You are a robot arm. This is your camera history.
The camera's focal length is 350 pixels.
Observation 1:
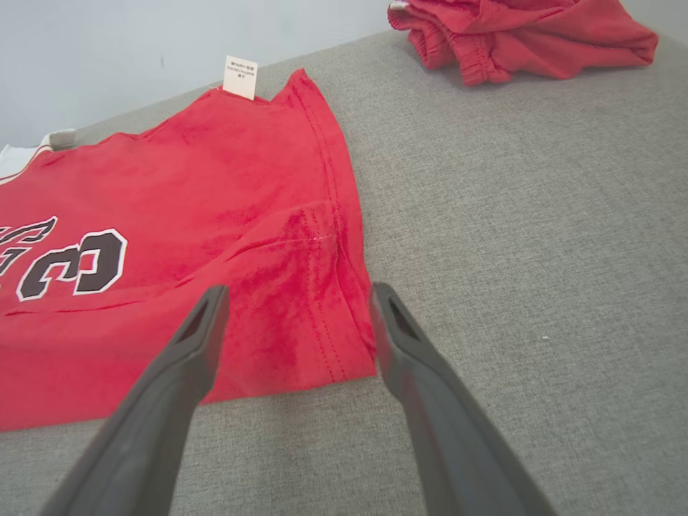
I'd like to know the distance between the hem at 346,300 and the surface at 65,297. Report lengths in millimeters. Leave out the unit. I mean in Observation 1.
163

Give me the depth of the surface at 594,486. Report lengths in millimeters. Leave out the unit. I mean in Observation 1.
123

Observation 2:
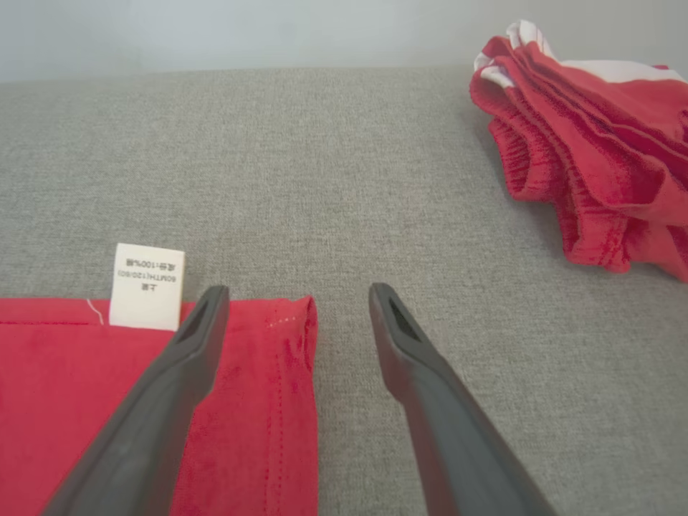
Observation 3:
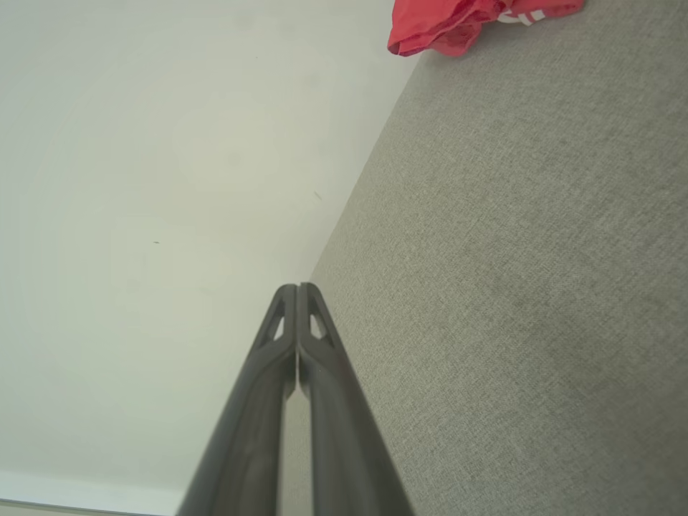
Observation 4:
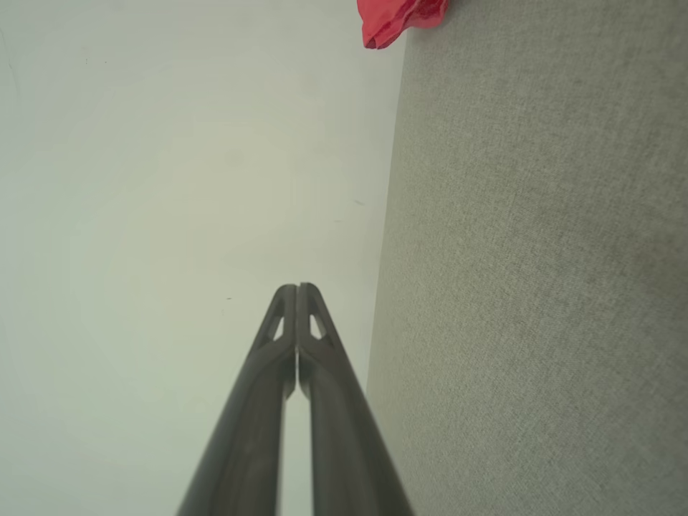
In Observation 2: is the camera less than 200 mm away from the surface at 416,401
yes

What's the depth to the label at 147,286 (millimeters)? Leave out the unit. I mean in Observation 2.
129

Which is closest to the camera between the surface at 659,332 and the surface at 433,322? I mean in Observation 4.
surface at 659,332

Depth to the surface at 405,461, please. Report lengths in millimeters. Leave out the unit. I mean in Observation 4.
348

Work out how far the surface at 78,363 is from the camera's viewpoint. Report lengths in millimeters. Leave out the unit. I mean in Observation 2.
123

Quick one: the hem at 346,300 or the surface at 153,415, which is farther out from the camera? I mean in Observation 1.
hem at 346,300

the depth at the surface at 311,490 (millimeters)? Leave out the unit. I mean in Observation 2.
112

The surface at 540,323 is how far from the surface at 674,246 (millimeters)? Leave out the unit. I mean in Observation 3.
56

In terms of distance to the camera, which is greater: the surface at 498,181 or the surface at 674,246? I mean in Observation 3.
surface at 498,181

